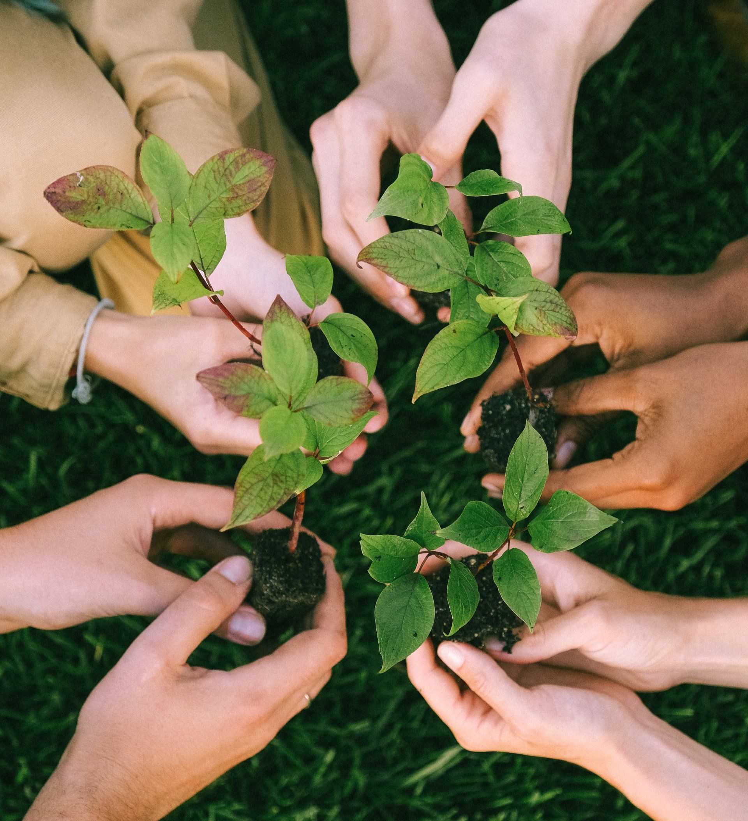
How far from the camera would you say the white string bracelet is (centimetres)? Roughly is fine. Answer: 51
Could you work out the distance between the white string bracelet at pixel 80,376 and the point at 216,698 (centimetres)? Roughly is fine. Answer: 20
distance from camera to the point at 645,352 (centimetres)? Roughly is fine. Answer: 51
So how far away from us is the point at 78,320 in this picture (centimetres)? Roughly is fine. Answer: 50
